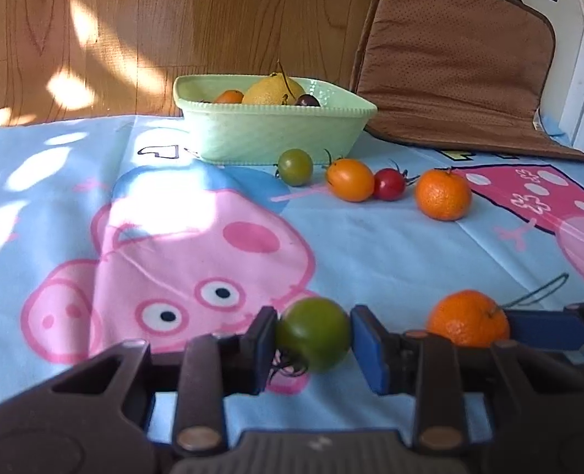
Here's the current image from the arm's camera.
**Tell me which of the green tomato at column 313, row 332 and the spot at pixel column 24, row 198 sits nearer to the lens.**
the green tomato at column 313, row 332

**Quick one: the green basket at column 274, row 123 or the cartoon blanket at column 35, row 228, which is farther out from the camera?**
the green basket

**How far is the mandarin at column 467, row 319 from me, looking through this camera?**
approximately 160mm

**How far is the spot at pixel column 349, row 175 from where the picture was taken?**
approximately 287mm

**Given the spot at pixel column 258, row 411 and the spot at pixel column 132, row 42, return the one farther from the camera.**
the spot at pixel column 132, row 42

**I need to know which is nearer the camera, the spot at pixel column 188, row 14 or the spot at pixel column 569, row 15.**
the spot at pixel column 188, row 14

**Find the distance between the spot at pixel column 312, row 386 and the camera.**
approximately 159mm

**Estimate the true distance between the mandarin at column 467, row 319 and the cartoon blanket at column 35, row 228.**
approximately 246mm

